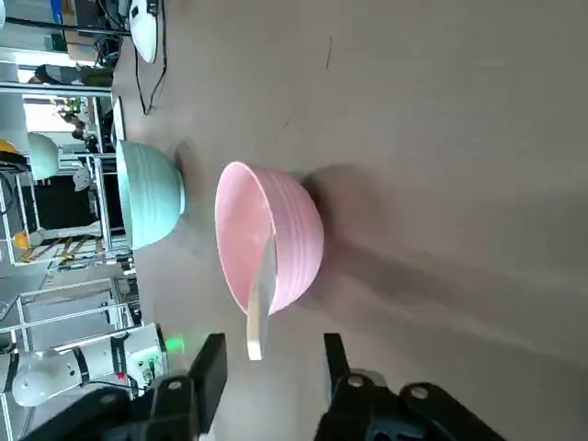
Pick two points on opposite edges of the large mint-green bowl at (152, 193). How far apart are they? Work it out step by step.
Physical size ~ 16.2 cm
Opposite edges: (144, 145), (159, 239)
Size in the image = sqrt((159 - 144)**2 + (239 - 145)**2) = 95 px
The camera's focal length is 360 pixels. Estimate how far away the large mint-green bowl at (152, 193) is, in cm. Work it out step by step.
Depth = focal length * physical size / size in the image = 360 * 16.2 / 95 = 61.4 cm
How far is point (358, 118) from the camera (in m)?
0.226
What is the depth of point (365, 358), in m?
0.248
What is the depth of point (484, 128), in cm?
15.6
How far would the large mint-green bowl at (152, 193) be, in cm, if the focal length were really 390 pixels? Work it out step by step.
Depth = focal length * physical size / size in the image = 390 * 16.2 / 95 = 66.5 cm
